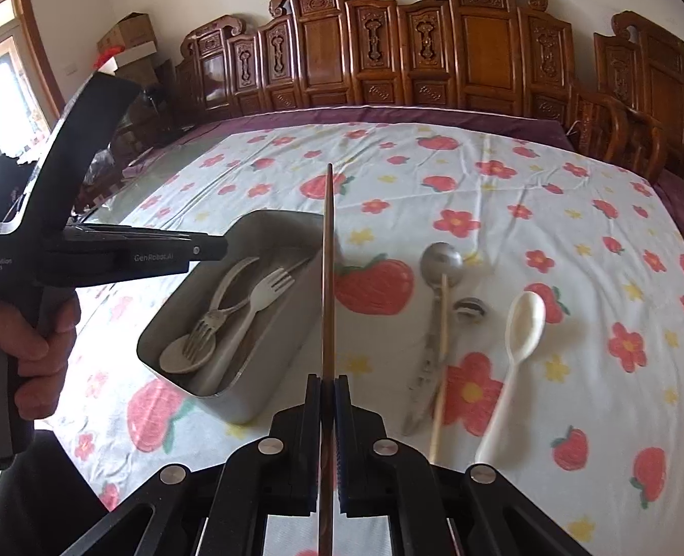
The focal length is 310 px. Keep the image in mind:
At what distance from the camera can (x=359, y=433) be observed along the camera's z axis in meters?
0.08

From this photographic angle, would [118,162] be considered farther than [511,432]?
Yes

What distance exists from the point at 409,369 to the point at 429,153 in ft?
1.34

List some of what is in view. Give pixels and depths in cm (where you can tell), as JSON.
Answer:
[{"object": "pale chopstick", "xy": [442, 352], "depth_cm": 24.1}, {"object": "cream plastic spoon", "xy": [522, 331], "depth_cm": 23.8}, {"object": "dark brown chopstick", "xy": [327, 281]}, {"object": "tray", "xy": [247, 392], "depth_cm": 20.5}, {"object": "smaller metal spoon", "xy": [470, 310], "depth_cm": 26.6}]

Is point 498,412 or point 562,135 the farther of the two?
point 562,135

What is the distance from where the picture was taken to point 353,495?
0.06 metres

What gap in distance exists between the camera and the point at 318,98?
1289mm

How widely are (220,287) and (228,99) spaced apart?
5.351ft

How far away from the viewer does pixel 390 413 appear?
0.705 ft

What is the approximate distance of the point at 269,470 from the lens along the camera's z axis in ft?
0.22

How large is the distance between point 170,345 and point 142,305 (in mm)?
126

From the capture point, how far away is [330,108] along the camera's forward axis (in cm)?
122.8

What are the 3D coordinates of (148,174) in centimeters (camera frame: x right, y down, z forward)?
(-57.2, -32.7, 77.5)

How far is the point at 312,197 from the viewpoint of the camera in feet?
1.47

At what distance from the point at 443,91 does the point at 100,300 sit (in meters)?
1.29

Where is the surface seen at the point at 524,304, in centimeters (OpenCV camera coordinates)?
(16.2, 2.0, 24.3)

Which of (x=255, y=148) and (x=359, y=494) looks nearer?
(x=359, y=494)

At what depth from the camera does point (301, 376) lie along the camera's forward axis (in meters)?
0.25
